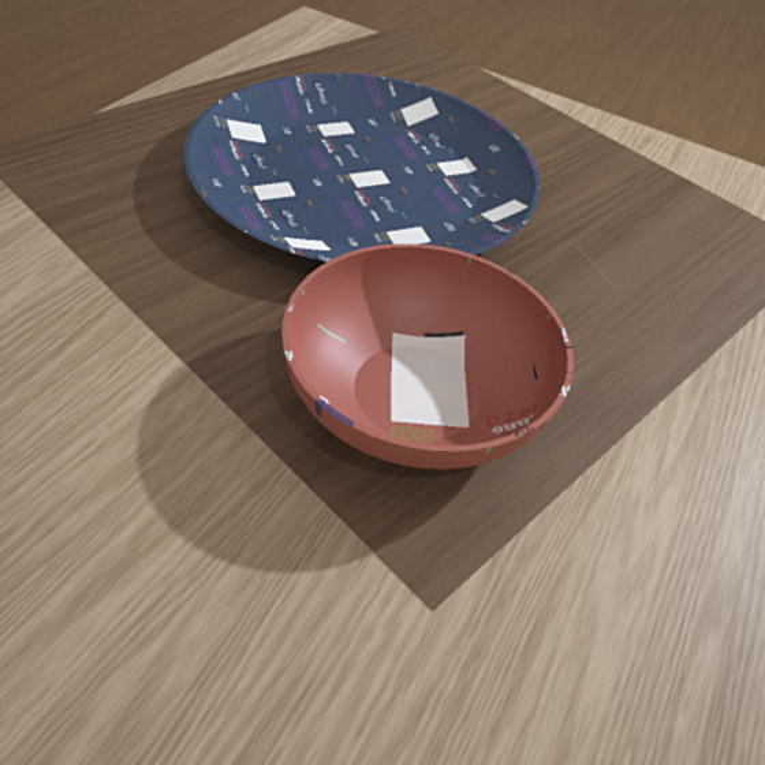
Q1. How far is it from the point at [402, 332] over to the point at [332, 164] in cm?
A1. 15

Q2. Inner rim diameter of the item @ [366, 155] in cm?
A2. 20

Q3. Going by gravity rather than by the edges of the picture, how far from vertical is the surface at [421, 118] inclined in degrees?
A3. 67

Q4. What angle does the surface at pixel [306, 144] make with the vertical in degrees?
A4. 90

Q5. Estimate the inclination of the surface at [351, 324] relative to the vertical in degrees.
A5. 55

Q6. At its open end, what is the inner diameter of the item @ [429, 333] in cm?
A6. 12

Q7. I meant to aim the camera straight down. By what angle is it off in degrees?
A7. 43

